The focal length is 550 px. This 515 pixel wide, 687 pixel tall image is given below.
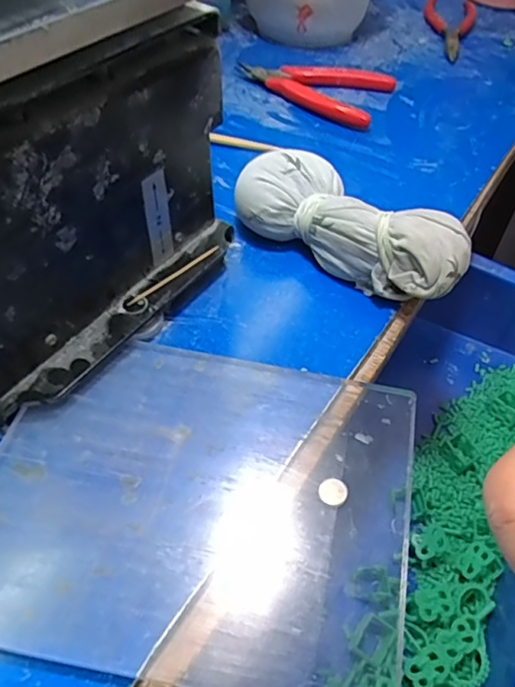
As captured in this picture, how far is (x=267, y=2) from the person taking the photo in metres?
0.463

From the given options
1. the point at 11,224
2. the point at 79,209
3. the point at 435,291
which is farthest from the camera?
the point at 435,291

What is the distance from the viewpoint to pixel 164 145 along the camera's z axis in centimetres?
24.6

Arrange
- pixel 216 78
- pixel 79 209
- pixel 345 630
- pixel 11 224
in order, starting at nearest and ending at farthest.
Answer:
1. pixel 11 224
2. pixel 79 209
3. pixel 216 78
4. pixel 345 630

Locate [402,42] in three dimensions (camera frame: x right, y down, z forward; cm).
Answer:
(13.5, -27.9, 50.6)

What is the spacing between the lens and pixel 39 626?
194mm

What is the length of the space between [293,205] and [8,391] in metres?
0.170

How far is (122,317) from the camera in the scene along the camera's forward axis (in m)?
0.270

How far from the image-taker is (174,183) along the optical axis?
10.61 inches

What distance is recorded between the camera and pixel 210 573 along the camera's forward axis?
20.5 cm

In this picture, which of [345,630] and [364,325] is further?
[345,630]

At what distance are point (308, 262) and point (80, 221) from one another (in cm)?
13.2

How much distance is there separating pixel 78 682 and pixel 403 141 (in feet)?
1.229

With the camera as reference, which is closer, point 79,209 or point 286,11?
point 79,209

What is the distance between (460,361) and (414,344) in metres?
0.040

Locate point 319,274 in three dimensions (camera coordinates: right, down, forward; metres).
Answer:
(0.036, -0.039, 0.310)

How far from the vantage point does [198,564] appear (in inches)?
8.14

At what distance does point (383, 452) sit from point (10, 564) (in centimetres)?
15.0

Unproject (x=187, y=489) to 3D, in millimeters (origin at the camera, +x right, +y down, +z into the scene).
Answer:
(-28, 59, 225)

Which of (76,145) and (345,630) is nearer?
(76,145)

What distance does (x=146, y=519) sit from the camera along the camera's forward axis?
21.7 centimetres

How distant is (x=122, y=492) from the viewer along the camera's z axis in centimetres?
22.5

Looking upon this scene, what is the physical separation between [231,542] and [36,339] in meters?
0.118
